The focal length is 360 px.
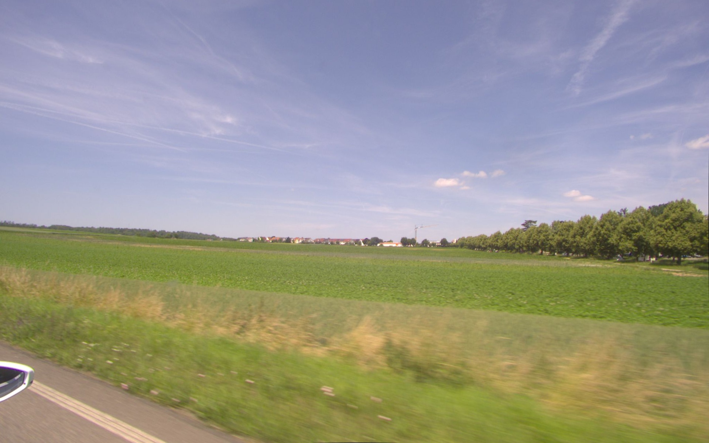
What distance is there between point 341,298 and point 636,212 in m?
84.0

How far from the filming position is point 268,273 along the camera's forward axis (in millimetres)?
33812

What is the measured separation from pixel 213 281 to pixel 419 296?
14629mm

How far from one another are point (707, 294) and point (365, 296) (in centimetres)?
2411

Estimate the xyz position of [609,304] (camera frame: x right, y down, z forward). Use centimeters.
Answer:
(1303, 373, 1854)

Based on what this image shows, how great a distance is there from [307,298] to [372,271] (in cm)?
2311

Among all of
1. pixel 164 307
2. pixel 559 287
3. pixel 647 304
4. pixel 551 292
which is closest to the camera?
pixel 164 307

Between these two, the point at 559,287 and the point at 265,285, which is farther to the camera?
the point at 559,287

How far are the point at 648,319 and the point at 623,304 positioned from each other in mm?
5160

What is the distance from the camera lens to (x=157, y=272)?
101 feet

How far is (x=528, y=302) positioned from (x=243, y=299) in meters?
14.5

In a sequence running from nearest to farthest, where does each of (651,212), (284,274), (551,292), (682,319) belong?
(682,319), (551,292), (284,274), (651,212)

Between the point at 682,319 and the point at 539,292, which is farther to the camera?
the point at 539,292

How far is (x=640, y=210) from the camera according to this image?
7741 cm

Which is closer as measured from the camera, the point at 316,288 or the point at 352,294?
the point at 352,294

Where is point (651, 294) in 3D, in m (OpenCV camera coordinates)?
(20.03, 4.32, 24.47)

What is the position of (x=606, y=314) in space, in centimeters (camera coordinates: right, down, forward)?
(1119, 368, 1612)

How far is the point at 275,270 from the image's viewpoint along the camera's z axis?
36729 millimetres

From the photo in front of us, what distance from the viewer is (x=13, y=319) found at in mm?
6231

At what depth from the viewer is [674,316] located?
51.3 feet

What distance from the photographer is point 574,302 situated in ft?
64.6

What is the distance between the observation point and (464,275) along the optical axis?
121 ft

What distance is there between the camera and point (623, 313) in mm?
16415
